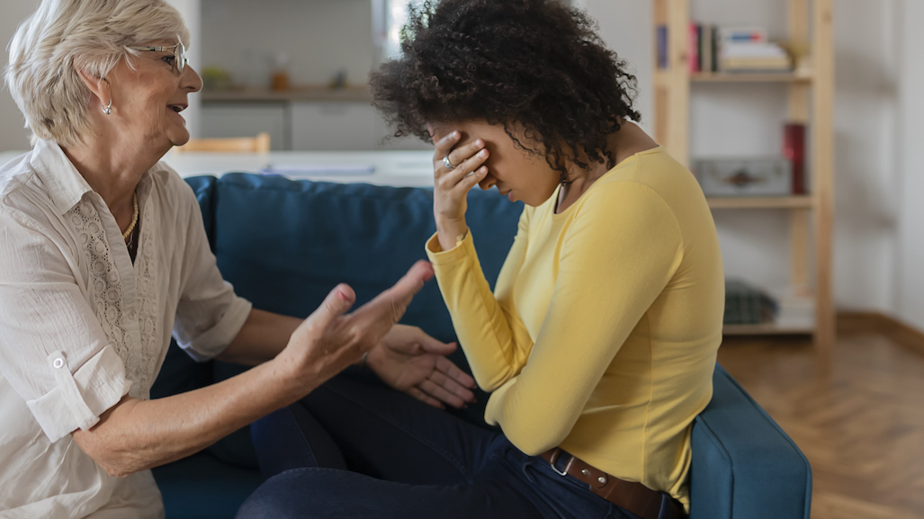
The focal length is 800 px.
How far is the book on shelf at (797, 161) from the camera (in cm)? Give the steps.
Endpoints: (794, 121), (794, 194)
Real size ≈ 36.2 cm
Size in the image = 194 - 121 = 73 px
Distance from the camera = focal length * real size / size in the image = 800 * 36.2 / 73 = 396.7 cm
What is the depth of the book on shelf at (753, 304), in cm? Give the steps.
Endpoints: (724, 304), (777, 304)
Real size ≈ 25.9 cm
Size in the image = 777 - 724 = 53 px
Distance from the camera = focal length * real size / size in the image = 800 * 25.9 / 53 = 390.9 cm
